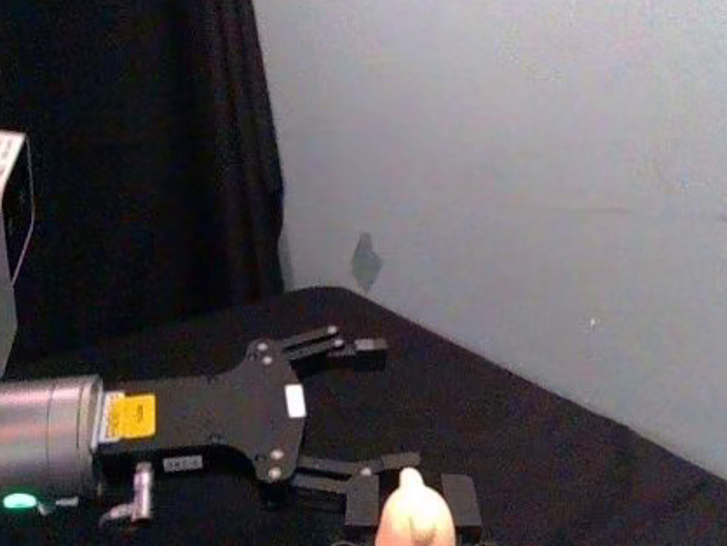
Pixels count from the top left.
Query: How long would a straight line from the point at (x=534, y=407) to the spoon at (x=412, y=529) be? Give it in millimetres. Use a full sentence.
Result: The direct distance between the point at (x=534, y=407) and the spoon at (x=412, y=529) works out to 458 millimeters.
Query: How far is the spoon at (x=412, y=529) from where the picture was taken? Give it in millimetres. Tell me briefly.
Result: The spoon at (x=412, y=529) sits 126 millimeters from the camera.
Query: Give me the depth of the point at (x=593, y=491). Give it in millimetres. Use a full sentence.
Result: Measured from the camera, the point at (x=593, y=491) is 458 millimeters away.
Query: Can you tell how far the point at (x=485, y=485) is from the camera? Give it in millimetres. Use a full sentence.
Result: Seen from the camera, the point at (x=485, y=485) lies at a depth of 475 millimeters.
